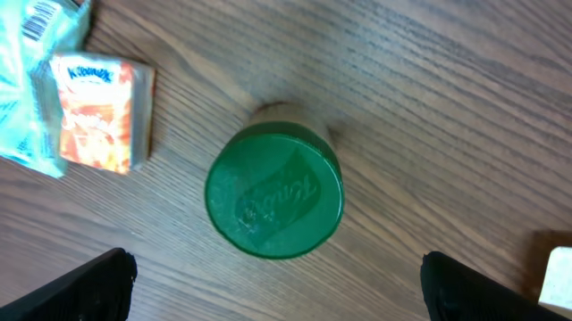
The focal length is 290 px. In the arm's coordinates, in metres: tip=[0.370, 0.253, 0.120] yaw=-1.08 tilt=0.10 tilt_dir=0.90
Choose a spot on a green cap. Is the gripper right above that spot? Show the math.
Green cap: pixel (274, 186)
Where the gripper would land: (287, 207)
Gap right in the image ≈ -0.006 m
Gap up in the image ≈ 0.010 m
Image right, in the arm's axes = (cos(yaw), sin(yaw)) = (cos(-1.08), sin(-1.08)) = (0.471, -0.882)
Image up, in the arm's axes = (-sin(yaw), cos(yaw)) = (0.882, 0.471)
Move = gap right × image right + gap up × image up = -0.006 × (0.471, -0.882) + 0.010 × (0.882, 0.471) = (0.006, 0.010) m
Goal = tip + move = (0.370, 0.253) + (0.006, 0.010) = (0.376, 0.263) m
Distance to move = √(0.006² + 0.010²) = 0.012 m
Lined up (within 0.02 m)? 0.012 < 0.02, so yes
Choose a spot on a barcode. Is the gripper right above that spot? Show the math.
Barcode: pixel (38, 20)
Where the gripper would land: (287, 207)
Gap right in the image ≈ -0.149 m
Gap up in the image ≈ 0.085 m
Image right, in the arm's axes = (cos(yaw), sin(yaw)) = (cos(-1.08), sin(-1.08)) = (0.471, -0.882)
Image up, in the arm's axes = (-sin(yaw), cos(yaw)) = (0.882, 0.471)
Move = gap right × image right + gap up × image up = -0.149 × (0.471, -0.882) + 0.085 × (0.882, 0.471) = (0.005, 0.171) m
Goal = tip + move = (0.370, 0.253) + (0.005, 0.171) = (0.375, 0.424) m
Distance to move = √(0.005² + 0.171²) = 0.171 m
Lined up (within 0.02 m)? 0.171 ≥ 0.02, so no
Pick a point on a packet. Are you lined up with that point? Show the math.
Packet: pixel (104, 83)
Where the gripper would land: (287, 207)
Gap right in the image ≈ -0.115 m
Gap up in the image ≈ 0.050 m
Image right, in the arm's axes = (cos(yaw), sin(yaw)) = (cos(-1.08), sin(-1.08)) = (0.471, -0.882)
Image up, in the arm's axes = (-sin(yaw), cos(yaw)) = (0.882, 0.471)
Move = gap right × image right + gap up × image up = -0.115 × (0.471, -0.882) + 0.050 × (0.882, 0.471) = (-0.010, 0.125) m
Goal = tip + move = (0.370, 0.253) + (-0.010, 0.125) = (0.360, 0.378) m
Distance to move = √((-0.010)² + 0.125²) = 0.125 m
Lined up (within 0.02 m)? 0.125 ≥ 0.02, so no
